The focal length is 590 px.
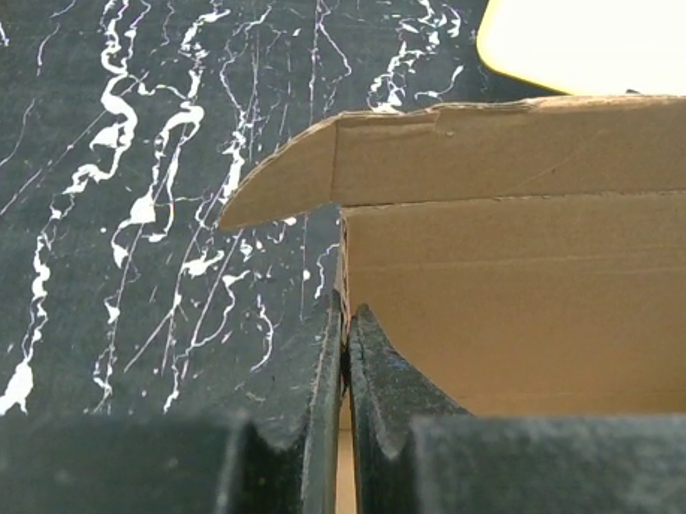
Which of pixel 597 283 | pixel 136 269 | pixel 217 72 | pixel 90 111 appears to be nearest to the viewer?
pixel 597 283

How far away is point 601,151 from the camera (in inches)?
5.24

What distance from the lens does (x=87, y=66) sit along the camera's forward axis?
380 mm

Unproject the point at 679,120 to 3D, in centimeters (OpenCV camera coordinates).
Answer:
(7.5, -3.0, 12.7)

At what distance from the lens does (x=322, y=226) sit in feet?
1.064

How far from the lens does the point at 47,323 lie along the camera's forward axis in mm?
283

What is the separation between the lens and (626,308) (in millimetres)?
190

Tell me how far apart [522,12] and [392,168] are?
287 millimetres

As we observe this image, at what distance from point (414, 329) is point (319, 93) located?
0.233 m

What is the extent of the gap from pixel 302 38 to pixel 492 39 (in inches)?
5.23

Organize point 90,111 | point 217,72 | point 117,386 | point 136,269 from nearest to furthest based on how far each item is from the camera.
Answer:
point 117,386 < point 136,269 < point 90,111 < point 217,72

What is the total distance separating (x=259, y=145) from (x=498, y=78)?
17.6 centimetres

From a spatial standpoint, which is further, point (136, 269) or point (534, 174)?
point (136, 269)

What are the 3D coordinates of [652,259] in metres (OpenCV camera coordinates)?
(0.090, 0.001, 0.169)

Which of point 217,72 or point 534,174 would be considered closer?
point 534,174

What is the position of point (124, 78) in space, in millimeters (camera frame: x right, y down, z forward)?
(-141, -115, 377)

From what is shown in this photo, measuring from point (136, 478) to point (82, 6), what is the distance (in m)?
0.461

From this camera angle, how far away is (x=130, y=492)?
0.031 m

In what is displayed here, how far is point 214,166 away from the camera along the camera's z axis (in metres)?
0.342

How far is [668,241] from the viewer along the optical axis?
0.163 metres

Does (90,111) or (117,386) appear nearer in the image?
(117,386)

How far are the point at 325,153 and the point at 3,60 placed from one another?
350 mm

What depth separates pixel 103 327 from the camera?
0.283m
